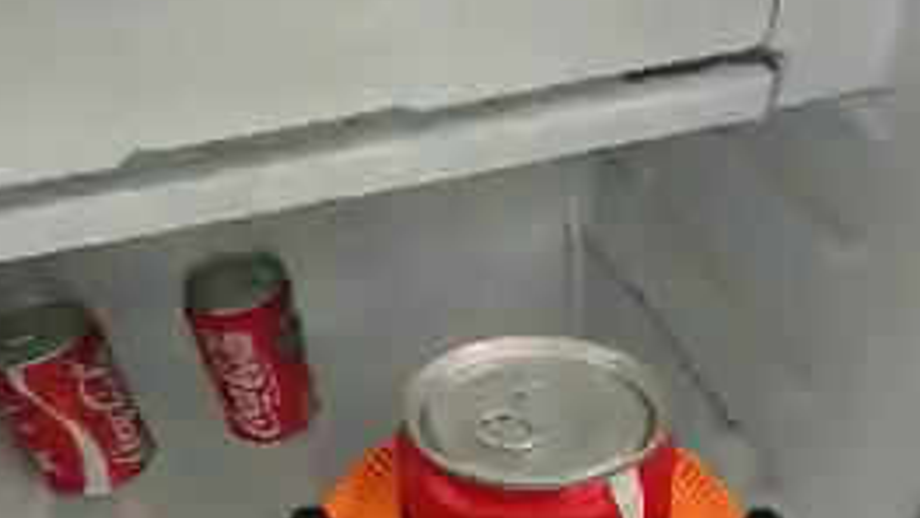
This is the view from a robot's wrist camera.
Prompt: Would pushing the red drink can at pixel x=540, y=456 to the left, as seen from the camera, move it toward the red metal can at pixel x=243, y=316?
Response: yes

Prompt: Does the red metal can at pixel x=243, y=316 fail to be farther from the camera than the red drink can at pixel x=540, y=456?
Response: no

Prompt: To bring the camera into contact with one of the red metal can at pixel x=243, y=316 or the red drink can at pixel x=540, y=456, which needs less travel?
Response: the red drink can

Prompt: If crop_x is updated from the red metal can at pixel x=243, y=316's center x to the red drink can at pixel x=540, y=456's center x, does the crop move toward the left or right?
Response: right

